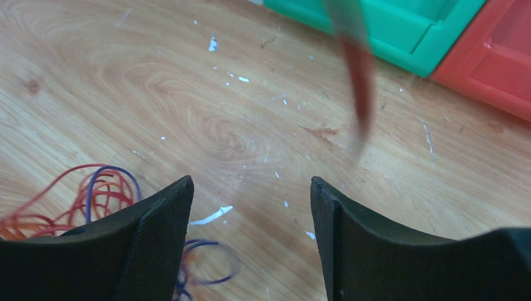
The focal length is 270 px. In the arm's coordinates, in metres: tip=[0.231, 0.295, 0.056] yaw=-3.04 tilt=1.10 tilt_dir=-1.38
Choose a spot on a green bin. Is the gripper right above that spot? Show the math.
Green bin: at (415, 27)
Going straight down, the gripper lands at: (265, 190)
Gap right in the image ≈ 0.094 m
Gap up in the image ≈ 0.089 m
Image right, in the arm's axes = (cos(yaw), sin(yaw)) = (cos(-3.04), sin(-3.04)) = (-0.995, -0.101)
Image up, in the arm's axes = (-sin(yaw), cos(yaw)) = (0.101, -0.995)
Move = gap right × image right + gap up × image up = 0.094 × (-0.995, -0.101) + 0.089 × (0.101, -0.995) = (-0.085, -0.098) m
Target = tip + move = (0.231, 0.295) + (-0.085, -0.098) = (0.146, 0.197) m
Distance to move = √((-0.085)² + (-0.098)²) = 0.130 m
Lined up (within 0.02 m)? 0.130 ≥ 0.02, so no
